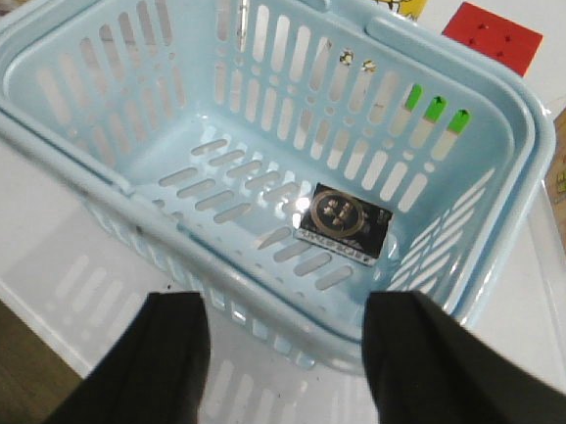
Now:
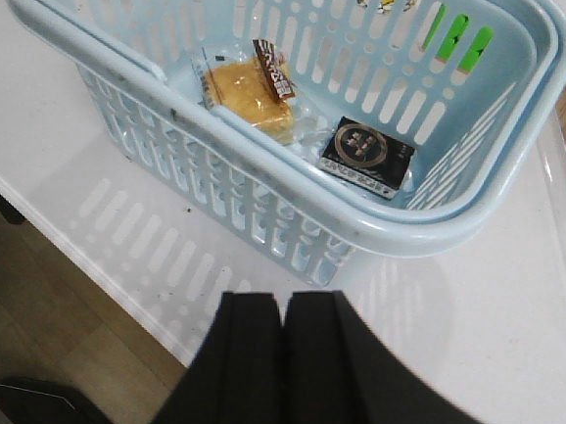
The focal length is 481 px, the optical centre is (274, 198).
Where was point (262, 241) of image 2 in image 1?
[243, 323]
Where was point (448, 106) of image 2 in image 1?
[430, 178]
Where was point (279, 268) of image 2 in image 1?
[262, 348]
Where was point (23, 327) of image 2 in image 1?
[13, 375]
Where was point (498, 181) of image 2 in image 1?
[475, 295]
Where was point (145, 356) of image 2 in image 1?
hidden
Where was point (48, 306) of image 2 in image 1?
[38, 352]
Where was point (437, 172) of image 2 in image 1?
[419, 250]
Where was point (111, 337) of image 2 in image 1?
hidden
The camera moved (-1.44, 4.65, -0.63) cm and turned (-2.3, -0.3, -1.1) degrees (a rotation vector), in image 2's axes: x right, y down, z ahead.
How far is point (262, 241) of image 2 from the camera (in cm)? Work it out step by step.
Match in image 1: (243, 323)
Lens distortion: small
With the camera's turn undone = (243, 323) rotated by (2.3, 0.3, 1.1) degrees = (244, 302)
Parallax in y = 302 - 241 = 61 px
Pixels from centre = 302 - 198 = 104 px
Depth = (focal length · move down - pixels from centre · move ahead) / parallax = (481 · 4.65 - 104 · (-0.63)) / 61 = (2236.65 - (-65.52)) / 61 = 2302.17 / 61 = 37.7 cm
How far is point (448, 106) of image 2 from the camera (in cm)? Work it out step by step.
Match in image 1: (430, 178)
Lens distortion: small
With the camera's turn undone = (430, 178) rotated by (2.3, 0.3, 1.1) degrees = (434, 162)
Parallax in y = 162 - 106 = 56 px
Pixels from centre = 162 - 198 = -36 px
Depth = (focal length · move down - pixels from centre · move ahead) / parallax = (481 · 4.65 - (-36) · (-0.63)) / 56 = (2236.65 - 22.68) / 56 = 2213.97 / 56 = 39.5 cm
